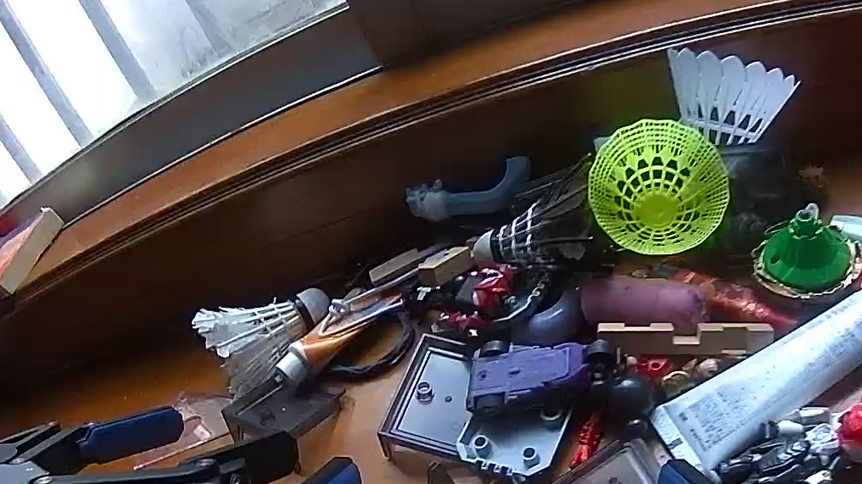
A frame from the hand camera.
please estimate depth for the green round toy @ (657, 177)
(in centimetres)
26.9 centimetres
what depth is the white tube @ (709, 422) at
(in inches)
9.5 inches
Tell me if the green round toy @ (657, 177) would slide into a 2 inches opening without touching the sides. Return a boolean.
False
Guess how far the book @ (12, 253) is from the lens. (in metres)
0.471 metres
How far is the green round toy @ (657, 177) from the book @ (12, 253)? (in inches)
22.8 inches
